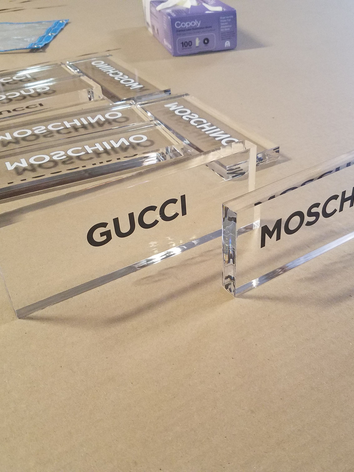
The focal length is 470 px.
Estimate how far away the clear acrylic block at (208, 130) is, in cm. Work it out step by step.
Endpoints: (153, 100), (265, 164)
Real span ≈ 15.8 cm
Span in pixels = √((265 − 153)² + (164 − 100)²) = 129 px
Depth = focal length × real span / span in pixels = 470 × 15.8 / 129 = 57.6 cm
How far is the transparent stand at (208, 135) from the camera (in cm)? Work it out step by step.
Endpoints: (153, 100), (267, 166)
Real span ≈ 16.2 cm
Span in pixels = √((267 − 153)² + (166 − 100)²) = 132 px
Depth = focal length × real span / span in pixels = 470 × 16.2 / 132 = 57.7 cm
